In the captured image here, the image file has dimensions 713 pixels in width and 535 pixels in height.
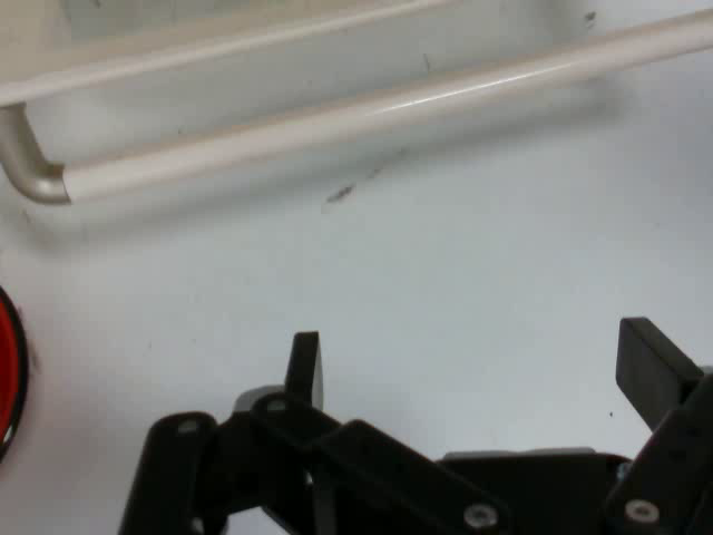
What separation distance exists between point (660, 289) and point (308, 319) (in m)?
0.199

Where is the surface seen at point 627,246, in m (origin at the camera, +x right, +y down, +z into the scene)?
(0.156, -0.011, 0.391)

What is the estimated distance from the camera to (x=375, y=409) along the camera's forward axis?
0.357 metres

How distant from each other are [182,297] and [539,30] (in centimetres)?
28.1

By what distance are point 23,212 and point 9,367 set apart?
0.092m

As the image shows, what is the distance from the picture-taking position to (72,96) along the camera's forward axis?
1.344 feet

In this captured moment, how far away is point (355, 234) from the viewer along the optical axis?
0.387 meters

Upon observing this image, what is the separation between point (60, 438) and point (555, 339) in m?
0.266

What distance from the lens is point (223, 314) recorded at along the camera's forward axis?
14.59 inches

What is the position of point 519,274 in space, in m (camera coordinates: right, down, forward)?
(0.092, 0.005, 0.383)

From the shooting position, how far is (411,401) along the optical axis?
35.8 centimetres

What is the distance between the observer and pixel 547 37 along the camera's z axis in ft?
1.433

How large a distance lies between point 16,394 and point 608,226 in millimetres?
335

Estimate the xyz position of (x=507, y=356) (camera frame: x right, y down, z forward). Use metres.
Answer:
(0.082, 0.049, 0.368)

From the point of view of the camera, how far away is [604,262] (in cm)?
38.8

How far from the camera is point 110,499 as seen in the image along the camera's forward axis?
34.0 centimetres

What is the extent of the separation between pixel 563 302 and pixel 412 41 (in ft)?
0.625

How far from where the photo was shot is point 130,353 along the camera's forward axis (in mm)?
363
